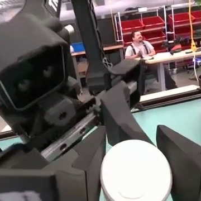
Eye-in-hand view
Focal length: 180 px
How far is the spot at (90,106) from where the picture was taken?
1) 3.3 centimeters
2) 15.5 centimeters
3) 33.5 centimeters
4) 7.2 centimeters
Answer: 2
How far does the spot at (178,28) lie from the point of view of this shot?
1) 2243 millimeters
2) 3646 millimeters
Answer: 2
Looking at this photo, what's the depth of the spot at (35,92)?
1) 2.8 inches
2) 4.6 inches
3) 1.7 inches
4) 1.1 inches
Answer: 2
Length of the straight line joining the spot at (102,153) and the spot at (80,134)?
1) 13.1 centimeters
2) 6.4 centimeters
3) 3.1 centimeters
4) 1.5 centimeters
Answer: 2
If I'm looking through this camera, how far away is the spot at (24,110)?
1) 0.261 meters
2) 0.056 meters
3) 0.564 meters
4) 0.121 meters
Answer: 4
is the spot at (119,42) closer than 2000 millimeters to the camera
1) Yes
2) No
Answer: 2
